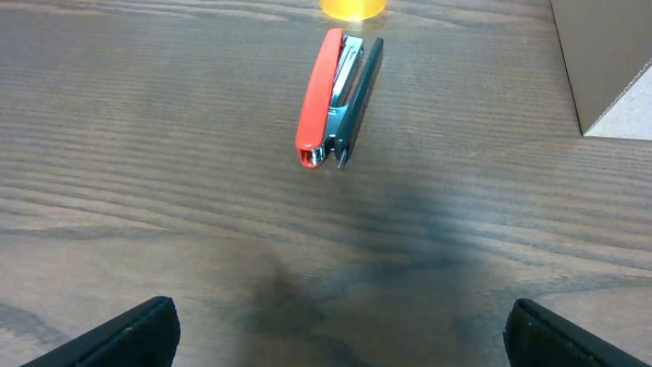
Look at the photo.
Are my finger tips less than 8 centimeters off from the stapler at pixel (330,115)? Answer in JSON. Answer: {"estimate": false}
